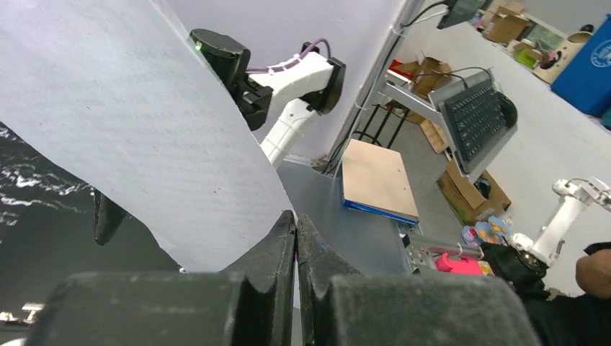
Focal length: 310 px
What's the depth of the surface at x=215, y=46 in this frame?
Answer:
Approx. 32.6 centimetres.
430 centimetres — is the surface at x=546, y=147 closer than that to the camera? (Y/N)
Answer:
Y.
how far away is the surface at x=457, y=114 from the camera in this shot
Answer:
Approx. 59.8 centimetres.
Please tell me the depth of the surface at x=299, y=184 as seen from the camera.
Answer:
Approx. 91.7 centimetres.
